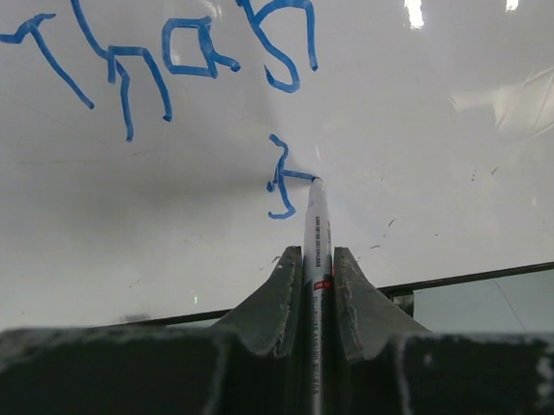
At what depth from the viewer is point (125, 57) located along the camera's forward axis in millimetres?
177

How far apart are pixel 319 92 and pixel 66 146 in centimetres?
11.7

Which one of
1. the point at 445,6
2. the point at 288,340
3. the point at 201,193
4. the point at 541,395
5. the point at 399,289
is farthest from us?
the point at 399,289

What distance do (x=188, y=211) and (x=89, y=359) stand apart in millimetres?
185

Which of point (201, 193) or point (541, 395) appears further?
point (201, 193)

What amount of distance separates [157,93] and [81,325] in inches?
6.20

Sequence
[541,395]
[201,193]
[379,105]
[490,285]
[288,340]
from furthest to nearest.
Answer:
[490,285] → [201,193] → [379,105] → [288,340] → [541,395]

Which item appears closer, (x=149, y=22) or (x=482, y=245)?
(x=149, y=22)

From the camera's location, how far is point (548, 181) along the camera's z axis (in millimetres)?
204

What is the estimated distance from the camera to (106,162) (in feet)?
0.669

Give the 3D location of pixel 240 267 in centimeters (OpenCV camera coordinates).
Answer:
(-1.9, 3.4, 23.8)

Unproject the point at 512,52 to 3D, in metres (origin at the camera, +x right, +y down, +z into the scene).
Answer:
(0.103, -0.068, 0.171)

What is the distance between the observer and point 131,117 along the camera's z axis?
0.191 m

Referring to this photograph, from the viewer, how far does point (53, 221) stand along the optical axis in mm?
223

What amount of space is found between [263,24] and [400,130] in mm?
77

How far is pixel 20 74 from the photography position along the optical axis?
0.182 m

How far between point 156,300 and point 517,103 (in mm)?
220

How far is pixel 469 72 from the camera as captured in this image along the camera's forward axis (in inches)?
6.92

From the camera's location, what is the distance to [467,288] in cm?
27.0

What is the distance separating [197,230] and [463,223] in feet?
0.472

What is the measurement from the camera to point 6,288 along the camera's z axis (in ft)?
0.818

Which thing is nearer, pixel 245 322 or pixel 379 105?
pixel 245 322

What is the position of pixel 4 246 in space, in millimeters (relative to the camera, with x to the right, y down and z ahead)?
(-140, 20, 233)
